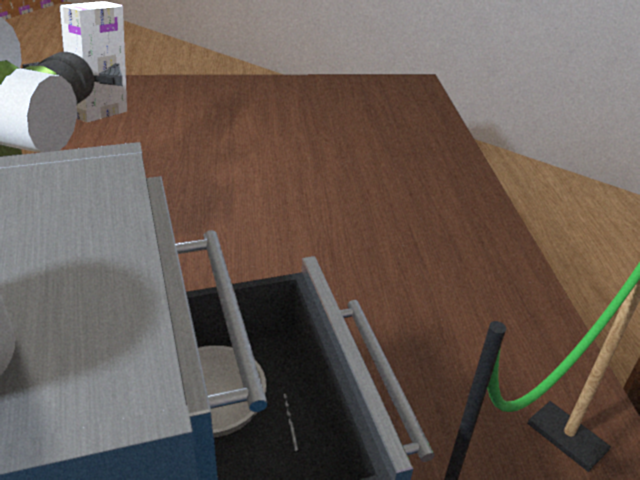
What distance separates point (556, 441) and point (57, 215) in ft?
2.54

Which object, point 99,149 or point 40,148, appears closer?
point 99,149

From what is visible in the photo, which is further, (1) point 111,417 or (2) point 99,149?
(2) point 99,149

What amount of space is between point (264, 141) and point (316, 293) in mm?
1065

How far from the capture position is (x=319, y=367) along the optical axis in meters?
0.55

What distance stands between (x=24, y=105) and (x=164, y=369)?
1.813 feet

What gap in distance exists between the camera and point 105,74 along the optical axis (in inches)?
37.86

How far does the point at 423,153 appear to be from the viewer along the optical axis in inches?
61.40

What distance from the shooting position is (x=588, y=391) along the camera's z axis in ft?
2.83

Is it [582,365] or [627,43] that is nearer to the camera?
[582,365]

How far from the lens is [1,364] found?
0.31m

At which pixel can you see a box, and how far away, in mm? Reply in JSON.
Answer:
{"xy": [100, 50], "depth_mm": 1025}

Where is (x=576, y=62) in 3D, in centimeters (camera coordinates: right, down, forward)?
(110.7, -76.6, 278.9)

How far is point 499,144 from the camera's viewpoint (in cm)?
319.3

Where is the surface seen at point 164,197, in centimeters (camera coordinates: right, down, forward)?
(-11.3, -3.1, 46.8)

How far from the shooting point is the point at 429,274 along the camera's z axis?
1209 mm

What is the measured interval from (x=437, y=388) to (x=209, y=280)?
1.463ft

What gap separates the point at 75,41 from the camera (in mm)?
994
